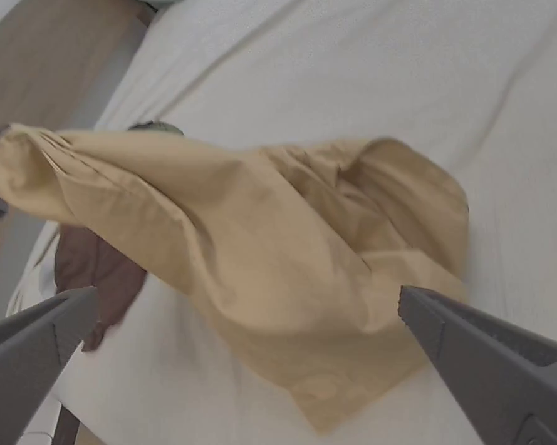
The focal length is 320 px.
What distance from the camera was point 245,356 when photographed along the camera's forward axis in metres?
0.253

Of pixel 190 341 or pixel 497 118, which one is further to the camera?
pixel 190 341

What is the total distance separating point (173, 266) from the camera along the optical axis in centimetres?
28.1

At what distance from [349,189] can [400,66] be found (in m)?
0.231

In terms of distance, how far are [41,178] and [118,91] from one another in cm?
91.0

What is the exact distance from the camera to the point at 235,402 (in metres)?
0.349

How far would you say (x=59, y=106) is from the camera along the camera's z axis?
0.896 m

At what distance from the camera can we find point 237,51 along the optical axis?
64.4 centimetres

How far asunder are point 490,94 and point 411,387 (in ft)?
0.985

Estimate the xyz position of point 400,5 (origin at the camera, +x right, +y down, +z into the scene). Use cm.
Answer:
(20.5, -33.1, 42.5)

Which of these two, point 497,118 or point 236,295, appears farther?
point 497,118

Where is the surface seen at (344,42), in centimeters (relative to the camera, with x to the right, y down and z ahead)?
(11.2, -28.1, 46.4)

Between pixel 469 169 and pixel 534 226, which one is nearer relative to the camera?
pixel 534 226

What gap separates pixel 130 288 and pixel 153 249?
0.289 metres

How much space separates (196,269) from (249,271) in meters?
0.040

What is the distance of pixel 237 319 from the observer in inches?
8.86

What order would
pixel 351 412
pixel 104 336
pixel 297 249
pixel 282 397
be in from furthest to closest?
pixel 104 336, pixel 282 397, pixel 351 412, pixel 297 249

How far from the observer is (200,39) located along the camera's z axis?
0.789 m

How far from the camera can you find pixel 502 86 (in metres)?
0.299

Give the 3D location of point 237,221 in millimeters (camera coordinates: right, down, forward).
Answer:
(-31, 0, 247)

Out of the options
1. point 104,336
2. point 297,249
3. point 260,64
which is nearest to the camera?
point 297,249

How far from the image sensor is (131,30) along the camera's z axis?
1.114m

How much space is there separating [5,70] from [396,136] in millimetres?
1123
